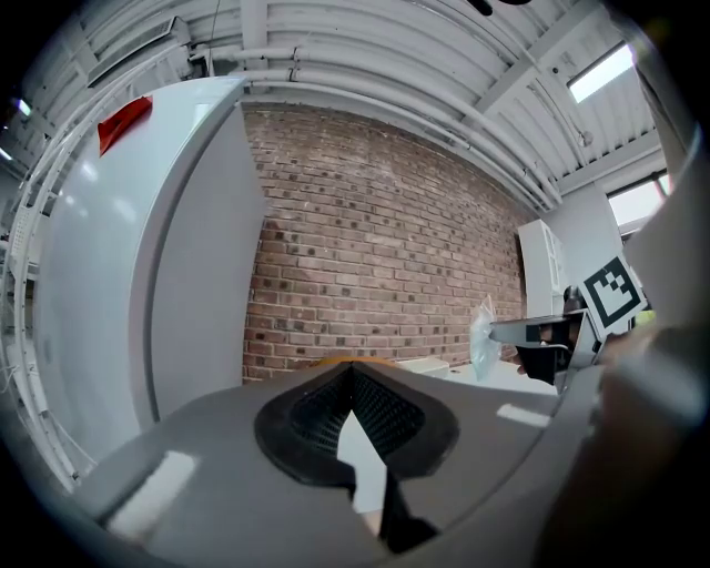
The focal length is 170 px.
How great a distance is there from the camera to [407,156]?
107.5cm

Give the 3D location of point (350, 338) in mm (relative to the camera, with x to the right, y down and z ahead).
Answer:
(-15, 276, 783)

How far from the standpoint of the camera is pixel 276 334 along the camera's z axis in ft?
2.303

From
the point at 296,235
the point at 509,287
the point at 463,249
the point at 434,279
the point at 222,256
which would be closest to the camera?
the point at 222,256

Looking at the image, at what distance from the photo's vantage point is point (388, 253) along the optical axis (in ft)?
2.945

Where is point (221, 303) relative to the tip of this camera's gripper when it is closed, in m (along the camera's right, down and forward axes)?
(-0.381, 0.008, 0.293)

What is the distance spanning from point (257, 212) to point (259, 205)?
0.089 ft

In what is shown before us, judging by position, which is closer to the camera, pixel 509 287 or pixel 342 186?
pixel 342 186

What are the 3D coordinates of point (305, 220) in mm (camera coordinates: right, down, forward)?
(-240, -312, 806)

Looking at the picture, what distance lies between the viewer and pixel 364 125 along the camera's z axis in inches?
40.56

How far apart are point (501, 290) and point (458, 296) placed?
0.594 meters

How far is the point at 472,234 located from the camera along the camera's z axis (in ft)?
3.685

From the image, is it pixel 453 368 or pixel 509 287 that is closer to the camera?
pixel 453 368

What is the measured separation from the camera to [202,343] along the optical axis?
0.307 metres

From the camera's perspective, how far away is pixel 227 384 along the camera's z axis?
0.443 m

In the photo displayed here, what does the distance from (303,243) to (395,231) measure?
517mm

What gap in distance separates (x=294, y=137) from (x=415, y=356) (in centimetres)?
155.0

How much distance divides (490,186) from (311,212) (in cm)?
193.0

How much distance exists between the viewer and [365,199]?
0.912 metres

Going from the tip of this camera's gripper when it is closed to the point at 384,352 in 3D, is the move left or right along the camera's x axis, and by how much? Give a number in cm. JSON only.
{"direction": "right", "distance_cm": 15.3}

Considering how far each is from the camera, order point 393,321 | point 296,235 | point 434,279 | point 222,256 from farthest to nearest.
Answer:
point 434,279, point 393,321, point 296,235, point 222,256

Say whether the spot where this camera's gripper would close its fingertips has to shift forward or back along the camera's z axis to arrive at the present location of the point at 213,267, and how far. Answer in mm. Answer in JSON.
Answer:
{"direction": "forward", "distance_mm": 234}

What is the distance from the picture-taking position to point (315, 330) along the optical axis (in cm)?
74.8

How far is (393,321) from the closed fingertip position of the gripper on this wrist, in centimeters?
78.3

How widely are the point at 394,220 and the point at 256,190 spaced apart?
0.727 metres

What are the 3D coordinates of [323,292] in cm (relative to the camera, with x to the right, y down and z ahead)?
(-14.0, 5.0, 78.0)

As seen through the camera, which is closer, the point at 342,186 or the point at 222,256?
the point at 222,256
